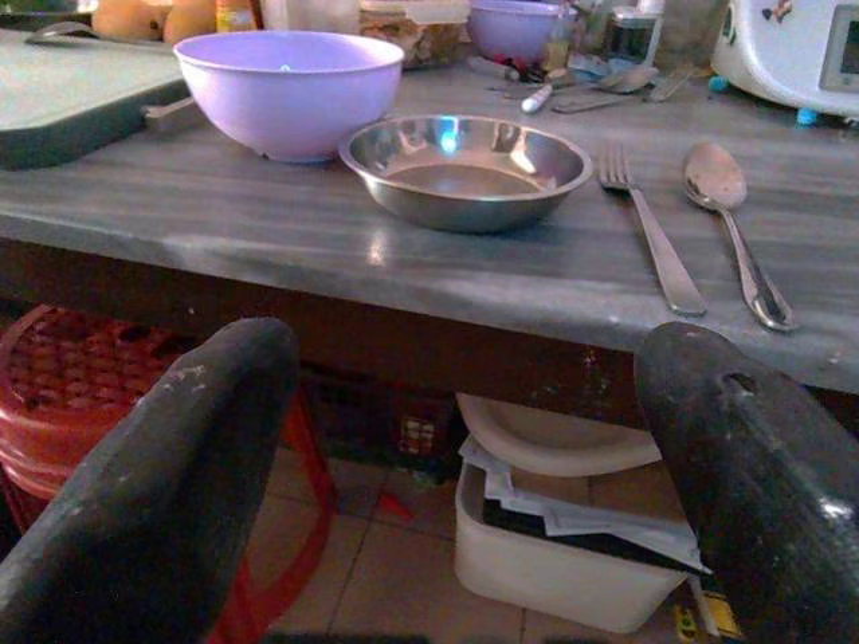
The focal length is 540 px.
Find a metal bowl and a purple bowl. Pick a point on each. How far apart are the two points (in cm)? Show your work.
Metal bowl: pixel (448, 173), depth ~ 33.8 cm
Purple bowl: pixel (285, 93), depth ~ 30.3 cm
Difference across the image ~ 10.0 cm
Depth difference = 33.8 - 30.3 = 3.5 cm
Distance = sqrt(difference across the image**2 + depth difference**2) = sqrt(10.0**2 + 3.5**2) = 10.6 cm
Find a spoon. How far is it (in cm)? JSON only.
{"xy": [714, 181], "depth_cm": 33.5}
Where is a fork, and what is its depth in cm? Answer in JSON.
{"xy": [685, 298], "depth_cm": 24.2}
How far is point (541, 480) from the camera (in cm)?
68.1
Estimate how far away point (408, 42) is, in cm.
59.3
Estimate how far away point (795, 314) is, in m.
0.24
